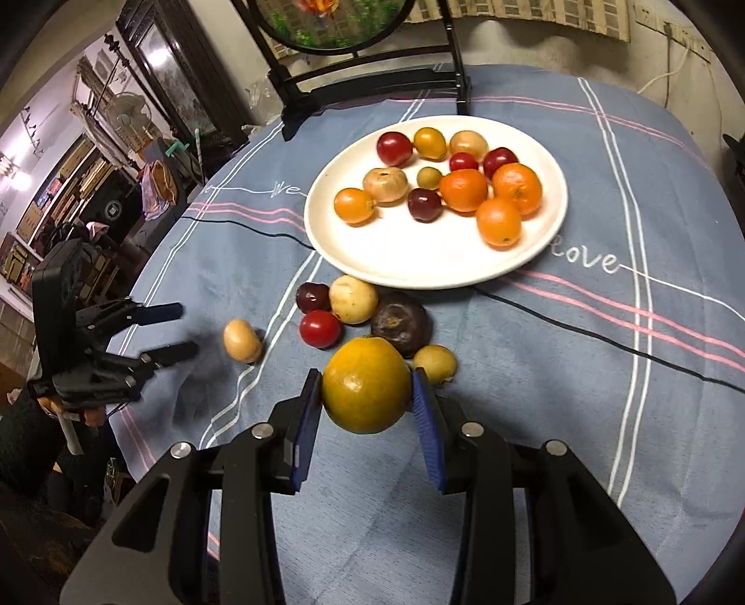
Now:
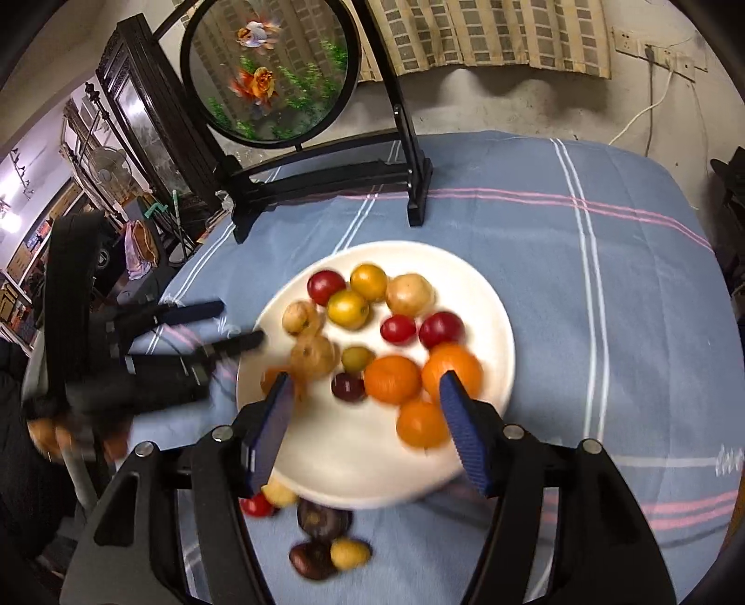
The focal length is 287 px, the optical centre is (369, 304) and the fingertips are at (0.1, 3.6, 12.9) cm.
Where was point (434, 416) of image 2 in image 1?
[510, 209]
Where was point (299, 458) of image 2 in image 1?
[374, 259]
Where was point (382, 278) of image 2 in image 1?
[442, 139]
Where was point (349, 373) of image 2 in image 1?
[424, 189]
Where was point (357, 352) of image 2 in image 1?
[430, 170]
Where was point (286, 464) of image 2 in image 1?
[362, 265]
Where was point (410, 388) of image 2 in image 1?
[482, 191]
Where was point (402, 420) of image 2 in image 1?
[481, 215]
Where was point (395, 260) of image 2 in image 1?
[452, 127]
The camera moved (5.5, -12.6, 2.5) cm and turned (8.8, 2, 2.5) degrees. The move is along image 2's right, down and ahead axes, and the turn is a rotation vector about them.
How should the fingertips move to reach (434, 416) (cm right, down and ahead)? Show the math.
Match in image 1: (510, 209)
Lens distortion: too large to triangulate
Depth ≈ 18.1 cm
Right of the camera ≈ 4.4 cm
Down from the camera ≈ 7.6 cm
From the fingertips = (right, down, depth) - fingertips = (4.4, 7.6, 18.1) - (0.1, 3.6, 12.9) = (4.3, 4.0, 5.2) cm
Would closing now pinch that exact spot? no
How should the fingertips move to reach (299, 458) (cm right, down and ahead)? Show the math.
Match in image 1: (374, 259)
Lens distortion: too large to triangulate
Depth ≈ 21.5 cm
Right of the camera ≈ -6.0 cm
Down from the camera ≈ 13.3 cm
From the fingertips = (right, down, depth) - fingertips = (-6.0, 13.3, 21.5) - (0.1, 3.6, 12.9) = (-6.1, 9.7, 8.6) cm
Would closing now pinch that exact spot? no
